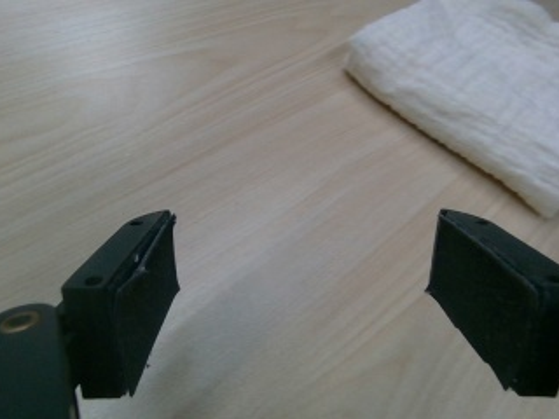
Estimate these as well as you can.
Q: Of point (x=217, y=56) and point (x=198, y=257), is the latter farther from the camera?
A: no
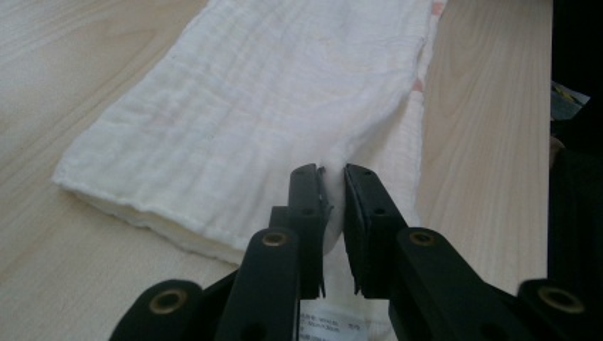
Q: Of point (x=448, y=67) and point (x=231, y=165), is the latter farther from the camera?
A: no
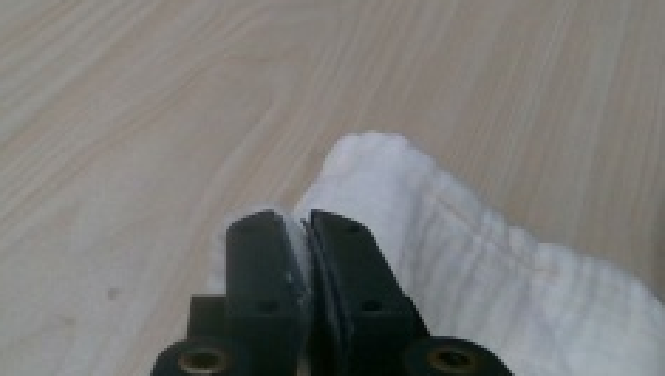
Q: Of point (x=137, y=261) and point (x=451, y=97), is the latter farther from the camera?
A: yes
